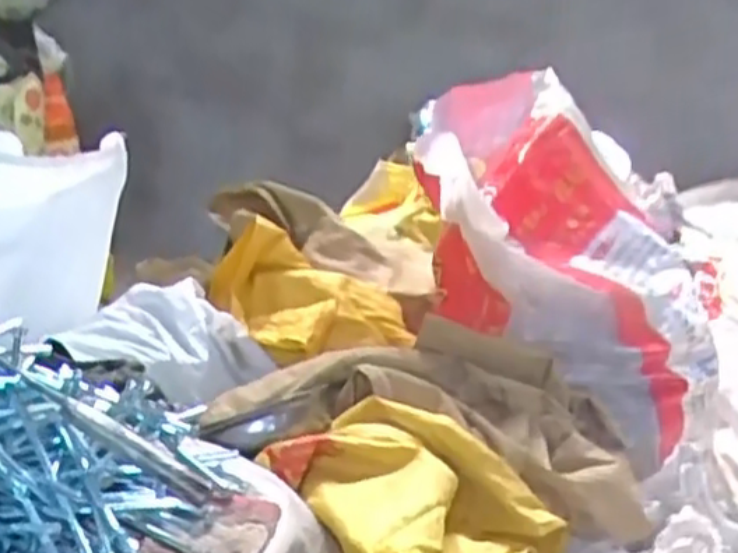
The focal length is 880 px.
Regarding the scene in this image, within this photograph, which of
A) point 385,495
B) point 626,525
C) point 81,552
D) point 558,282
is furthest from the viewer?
point 558,282

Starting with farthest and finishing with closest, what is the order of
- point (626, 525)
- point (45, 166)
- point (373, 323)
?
1. point (45, 166)
2. point (373, 323)
3. point (626, 525)

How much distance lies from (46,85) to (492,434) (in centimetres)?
183.2

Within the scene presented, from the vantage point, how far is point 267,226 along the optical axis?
3.376 feet

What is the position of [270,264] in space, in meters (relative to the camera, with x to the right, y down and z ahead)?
(-0.119, -0.014, 1.052)

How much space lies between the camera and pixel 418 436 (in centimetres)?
76.4

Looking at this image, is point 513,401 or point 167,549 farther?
point 513,401

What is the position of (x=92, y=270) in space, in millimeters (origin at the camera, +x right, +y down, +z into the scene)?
(-381, -9, 1197)

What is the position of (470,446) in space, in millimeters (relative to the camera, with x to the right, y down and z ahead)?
(88, 147, 765)

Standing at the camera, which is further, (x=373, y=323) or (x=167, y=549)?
(x=373, y=323)

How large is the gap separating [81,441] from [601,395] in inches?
22.56

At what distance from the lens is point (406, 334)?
1.025 metres

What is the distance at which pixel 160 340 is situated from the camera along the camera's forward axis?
39.29 inches

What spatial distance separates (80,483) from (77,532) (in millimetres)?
31

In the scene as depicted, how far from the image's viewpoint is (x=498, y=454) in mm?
773

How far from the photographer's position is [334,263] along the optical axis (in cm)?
112.4

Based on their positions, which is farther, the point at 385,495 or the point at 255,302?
the point at 255,302

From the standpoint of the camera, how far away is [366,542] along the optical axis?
0.634 meters

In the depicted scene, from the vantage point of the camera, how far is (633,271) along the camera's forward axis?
1096 mm

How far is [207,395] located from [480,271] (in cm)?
33.3

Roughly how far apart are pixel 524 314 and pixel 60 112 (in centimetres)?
181.4

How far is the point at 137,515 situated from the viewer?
0.583 metres

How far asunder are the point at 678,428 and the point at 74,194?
796 mm
